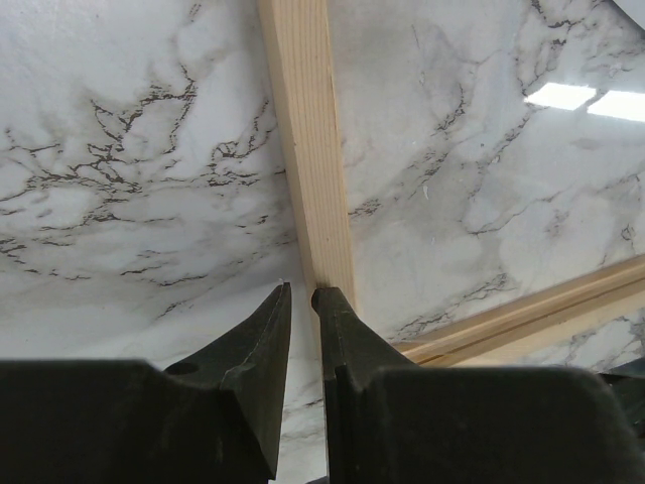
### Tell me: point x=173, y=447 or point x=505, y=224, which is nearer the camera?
Point x=173, y=447.

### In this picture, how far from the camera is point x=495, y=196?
184 mm.

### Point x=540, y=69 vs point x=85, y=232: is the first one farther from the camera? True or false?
True.

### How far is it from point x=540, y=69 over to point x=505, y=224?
70 mm.

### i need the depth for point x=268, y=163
142 mm.

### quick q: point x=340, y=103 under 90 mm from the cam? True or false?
False.

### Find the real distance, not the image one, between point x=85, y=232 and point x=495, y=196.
169 mm.

